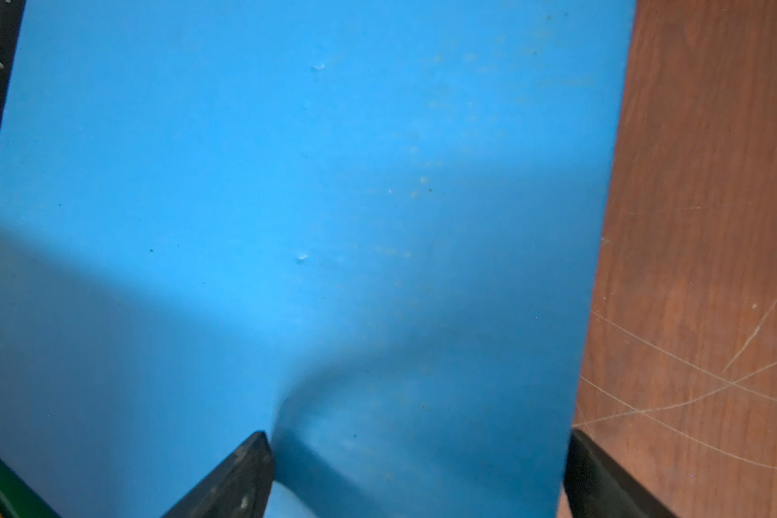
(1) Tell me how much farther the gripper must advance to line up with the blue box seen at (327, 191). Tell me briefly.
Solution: Around 0.9 inches forward.
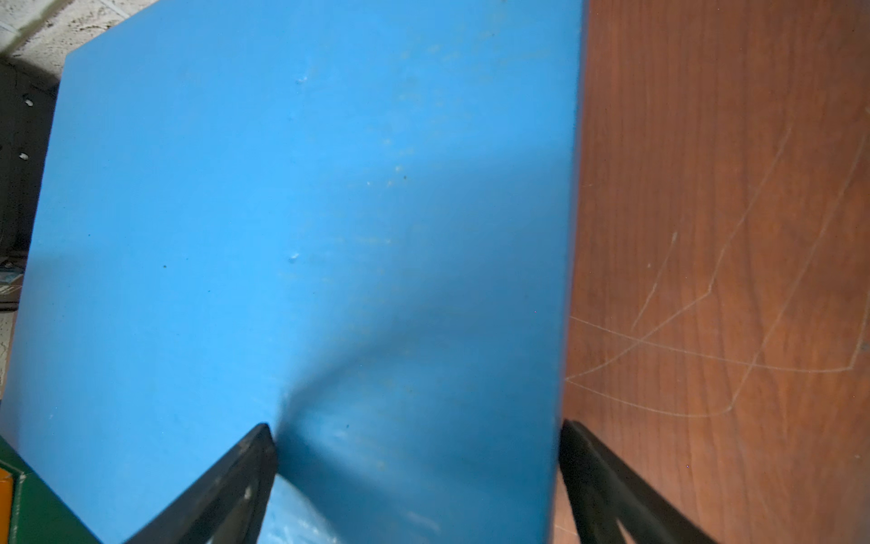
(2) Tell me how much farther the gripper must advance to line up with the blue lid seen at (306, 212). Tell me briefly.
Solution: Around 1.3 inches forward.
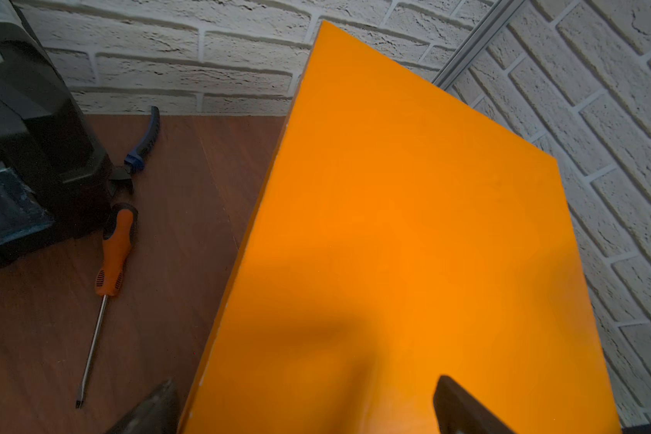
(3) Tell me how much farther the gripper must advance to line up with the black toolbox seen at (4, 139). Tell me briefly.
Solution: Around 4.2 inches forward.
